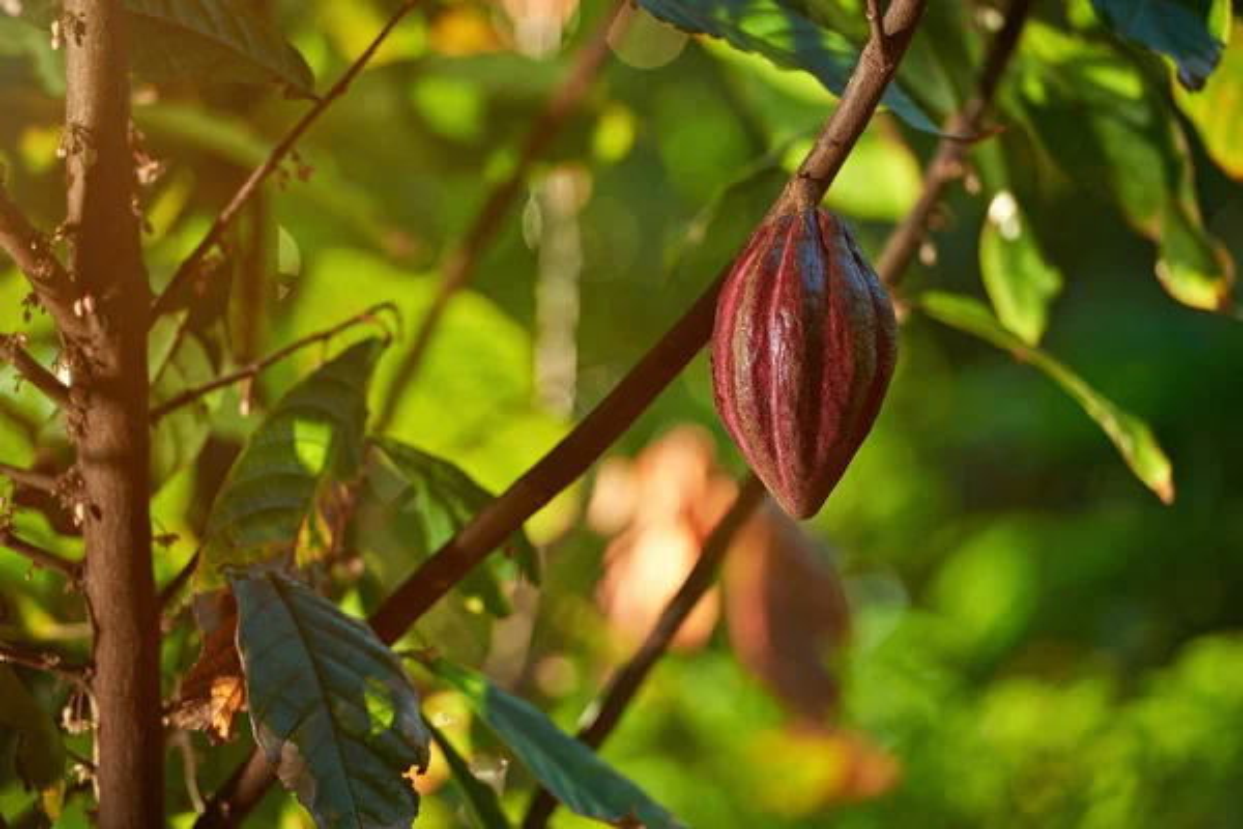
Ranking the shaded leaf seen at x=288, y=467 and the red cacao pod seen at x=800, y=355 by depth, the farther comes out as the shaded leaf.
Measured from the camera, the closer of the small twig seen at x=268, y=361 and the green leaf seen at x=1070, y=382 is the small twig.
